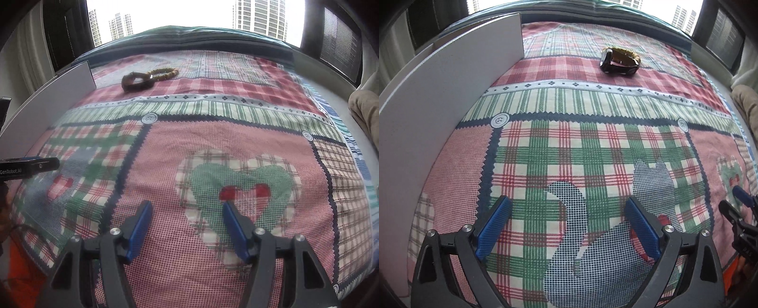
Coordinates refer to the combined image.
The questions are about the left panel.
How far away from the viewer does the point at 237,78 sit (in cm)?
28.5

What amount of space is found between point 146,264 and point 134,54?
748 mm

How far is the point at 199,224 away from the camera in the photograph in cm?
11.0

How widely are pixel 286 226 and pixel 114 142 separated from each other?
216 millimetres

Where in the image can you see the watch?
(136, 81)

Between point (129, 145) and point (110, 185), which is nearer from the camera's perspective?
point (110, 185)

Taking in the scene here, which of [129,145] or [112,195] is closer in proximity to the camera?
[112,195]

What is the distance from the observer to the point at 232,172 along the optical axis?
13.7cm

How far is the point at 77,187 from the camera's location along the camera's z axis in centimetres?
13.6

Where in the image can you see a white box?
(59, 95)

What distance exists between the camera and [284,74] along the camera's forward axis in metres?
0.34

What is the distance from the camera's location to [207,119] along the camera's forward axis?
0.19 m

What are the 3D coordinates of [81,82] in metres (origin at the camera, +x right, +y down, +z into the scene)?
(-0.294, -0.227, 0.277)

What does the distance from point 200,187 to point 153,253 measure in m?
0.07

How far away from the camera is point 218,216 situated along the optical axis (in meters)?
0.11

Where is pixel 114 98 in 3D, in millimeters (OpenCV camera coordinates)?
(-157, -142, 263)

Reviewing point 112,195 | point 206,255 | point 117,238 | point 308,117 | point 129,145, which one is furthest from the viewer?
point 308,117

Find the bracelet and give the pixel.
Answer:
(165, 72)

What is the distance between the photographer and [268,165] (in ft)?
0.45
